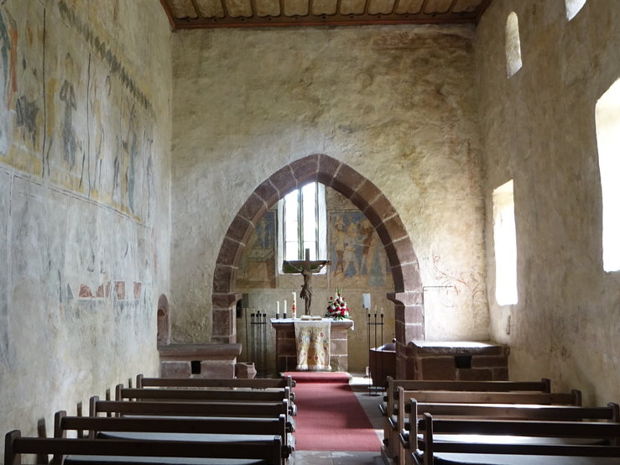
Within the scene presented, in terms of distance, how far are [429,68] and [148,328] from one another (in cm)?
539

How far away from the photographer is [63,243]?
5359 millimetres

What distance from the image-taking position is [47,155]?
5029 millimetres

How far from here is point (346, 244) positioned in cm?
2016

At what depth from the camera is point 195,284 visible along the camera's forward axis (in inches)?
412

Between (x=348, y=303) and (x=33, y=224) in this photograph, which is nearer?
(x=33, y=224)

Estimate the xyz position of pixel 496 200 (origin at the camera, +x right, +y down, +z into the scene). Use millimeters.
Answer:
(2438, -431, 10231)

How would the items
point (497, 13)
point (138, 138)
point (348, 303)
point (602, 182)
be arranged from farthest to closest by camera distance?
point (348, 303) → point (497, 13) → point (138, 138) → point (602, 182)

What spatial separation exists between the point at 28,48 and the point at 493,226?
7.03m

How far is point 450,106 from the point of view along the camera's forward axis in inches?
423

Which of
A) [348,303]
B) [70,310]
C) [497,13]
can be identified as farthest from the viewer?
[348,303]

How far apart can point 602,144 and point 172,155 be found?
5.92 m

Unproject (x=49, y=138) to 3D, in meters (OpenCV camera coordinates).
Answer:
(-1.81, -0.66, 5.08)

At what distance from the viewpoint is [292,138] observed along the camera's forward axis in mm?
10662

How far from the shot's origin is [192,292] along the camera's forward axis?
34.3 ft

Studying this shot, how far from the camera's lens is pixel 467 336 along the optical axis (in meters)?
10.6

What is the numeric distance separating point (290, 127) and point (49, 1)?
5.71 m

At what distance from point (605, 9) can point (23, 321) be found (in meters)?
5.14

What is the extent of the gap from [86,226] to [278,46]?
5.59 m

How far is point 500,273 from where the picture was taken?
33.3 ft

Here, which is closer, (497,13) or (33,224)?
(33,224)

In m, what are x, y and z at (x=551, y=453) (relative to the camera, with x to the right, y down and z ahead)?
(1.55, 1.43, 5.09)

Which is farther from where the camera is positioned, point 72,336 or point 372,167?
point 372,167
